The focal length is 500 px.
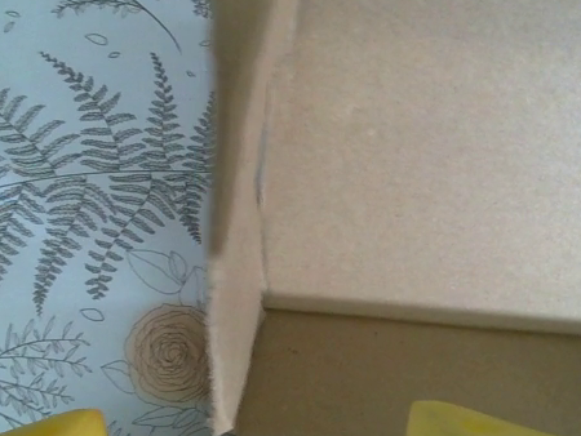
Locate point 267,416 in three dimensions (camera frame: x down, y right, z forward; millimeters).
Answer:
(71, -8, 176)

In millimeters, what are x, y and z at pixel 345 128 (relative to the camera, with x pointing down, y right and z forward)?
(-37, 22, 211)

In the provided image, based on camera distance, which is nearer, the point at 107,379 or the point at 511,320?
the point at 107,379

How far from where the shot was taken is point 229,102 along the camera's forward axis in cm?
20.6

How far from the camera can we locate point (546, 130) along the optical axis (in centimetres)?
21.7

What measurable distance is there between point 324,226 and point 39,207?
0.113m

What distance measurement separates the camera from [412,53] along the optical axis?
0.213m

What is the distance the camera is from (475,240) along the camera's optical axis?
21.6 cm

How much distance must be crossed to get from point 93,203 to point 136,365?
0.216ft

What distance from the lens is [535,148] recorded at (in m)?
0.217

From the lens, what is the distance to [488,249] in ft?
0.710

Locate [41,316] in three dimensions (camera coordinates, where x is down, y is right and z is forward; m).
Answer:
(0.038, -0.096, 0.184)

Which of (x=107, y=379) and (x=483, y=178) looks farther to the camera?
(x=483, y=178)

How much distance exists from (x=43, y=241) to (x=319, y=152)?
11.5 centimetres

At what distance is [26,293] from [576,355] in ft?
0.732

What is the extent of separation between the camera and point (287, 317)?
0.203 m

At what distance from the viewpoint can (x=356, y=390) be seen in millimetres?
187

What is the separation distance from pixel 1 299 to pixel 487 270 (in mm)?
196

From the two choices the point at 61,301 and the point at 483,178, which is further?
the point at 483,178

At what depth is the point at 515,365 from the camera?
20.5 centimetres
